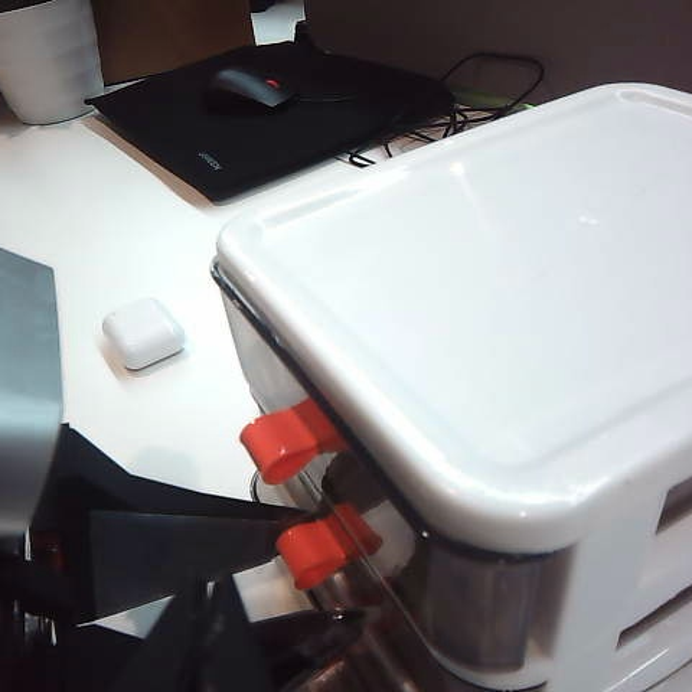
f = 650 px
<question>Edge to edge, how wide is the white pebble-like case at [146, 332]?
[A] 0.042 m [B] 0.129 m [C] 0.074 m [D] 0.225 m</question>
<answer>[A] 0.042 m</answer>
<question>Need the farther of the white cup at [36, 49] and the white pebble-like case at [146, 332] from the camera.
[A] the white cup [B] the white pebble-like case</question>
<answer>[A] the white cup</answer>
